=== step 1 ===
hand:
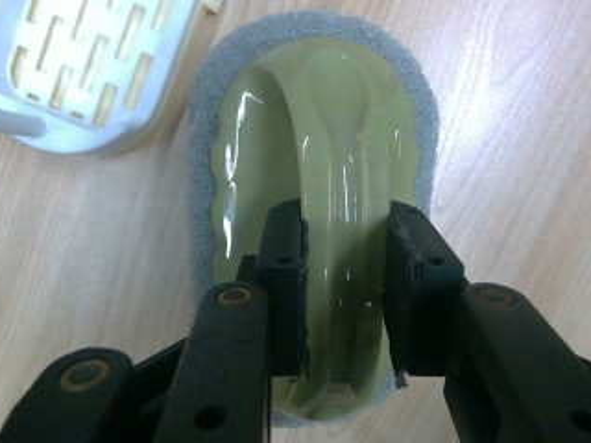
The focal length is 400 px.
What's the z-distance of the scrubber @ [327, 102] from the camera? 9.6 centimetres
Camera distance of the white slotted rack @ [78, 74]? 15.9 centimetres
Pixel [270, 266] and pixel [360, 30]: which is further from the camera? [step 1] pixel [360, 30]
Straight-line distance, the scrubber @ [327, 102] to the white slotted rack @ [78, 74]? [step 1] 11.7 centimetres
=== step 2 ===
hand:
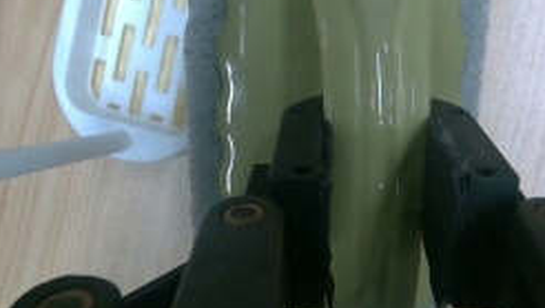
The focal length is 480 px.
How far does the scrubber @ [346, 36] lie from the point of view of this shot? 9.2 centimetres
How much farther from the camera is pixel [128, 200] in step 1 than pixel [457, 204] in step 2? 10.4 centimetres
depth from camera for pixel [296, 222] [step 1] 9.2 centimetres
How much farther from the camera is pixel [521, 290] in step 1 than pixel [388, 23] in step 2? 9.1 centimetres
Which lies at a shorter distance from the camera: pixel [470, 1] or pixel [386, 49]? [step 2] pixel [386, 49]
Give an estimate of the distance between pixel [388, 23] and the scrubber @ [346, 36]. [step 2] 0.9 centimetres
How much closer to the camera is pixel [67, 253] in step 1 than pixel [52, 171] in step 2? 4.1 centimetres
